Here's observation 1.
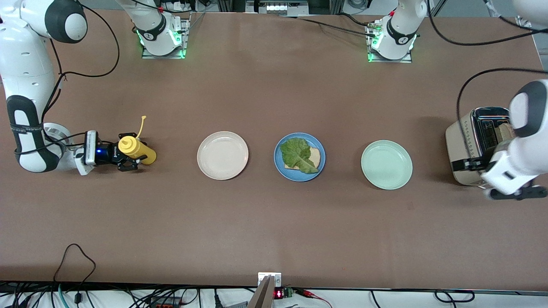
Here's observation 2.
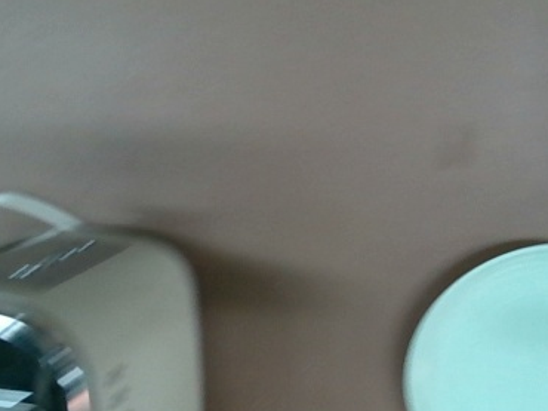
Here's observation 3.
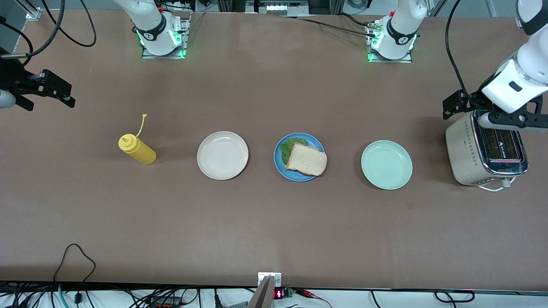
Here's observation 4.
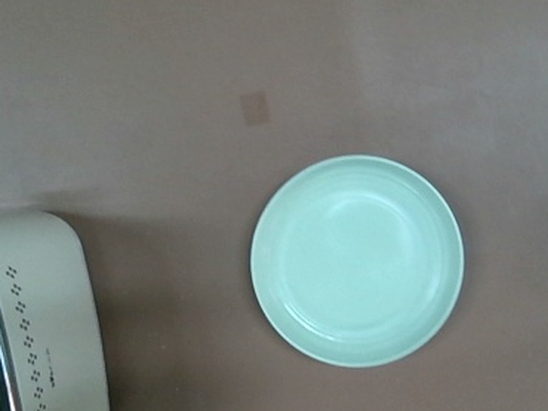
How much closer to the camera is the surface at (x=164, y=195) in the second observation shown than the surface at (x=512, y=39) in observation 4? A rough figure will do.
105 millimetres
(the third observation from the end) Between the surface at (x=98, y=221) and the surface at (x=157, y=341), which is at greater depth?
the surface at (x=98, y=221)
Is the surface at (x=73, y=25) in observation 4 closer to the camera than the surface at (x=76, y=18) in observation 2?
nope
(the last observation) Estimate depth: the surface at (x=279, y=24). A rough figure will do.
555 millimetres
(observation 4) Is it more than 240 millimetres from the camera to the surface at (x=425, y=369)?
yep
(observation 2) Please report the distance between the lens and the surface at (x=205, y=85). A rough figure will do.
415 millimetres
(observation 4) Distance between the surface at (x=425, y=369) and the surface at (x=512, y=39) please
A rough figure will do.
326 millimetres
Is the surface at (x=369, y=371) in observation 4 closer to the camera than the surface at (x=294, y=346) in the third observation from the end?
nope
